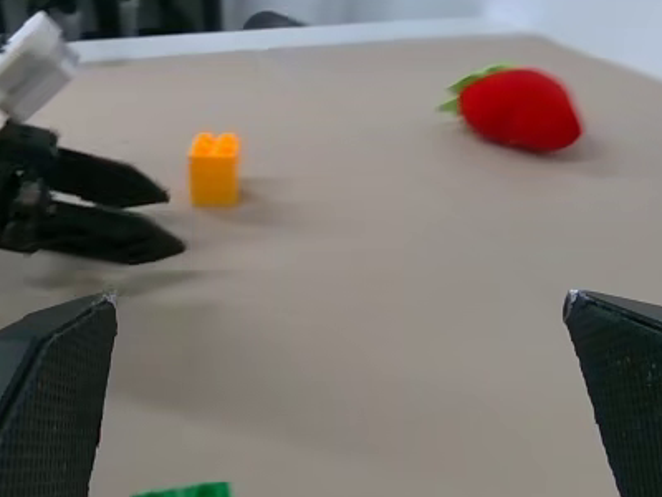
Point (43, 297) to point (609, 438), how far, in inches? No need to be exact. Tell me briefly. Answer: About 12 inches, straight-line.
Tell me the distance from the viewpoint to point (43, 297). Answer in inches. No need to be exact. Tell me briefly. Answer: 13 inches.
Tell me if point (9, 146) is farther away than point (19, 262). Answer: no
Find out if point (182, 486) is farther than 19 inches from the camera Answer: no
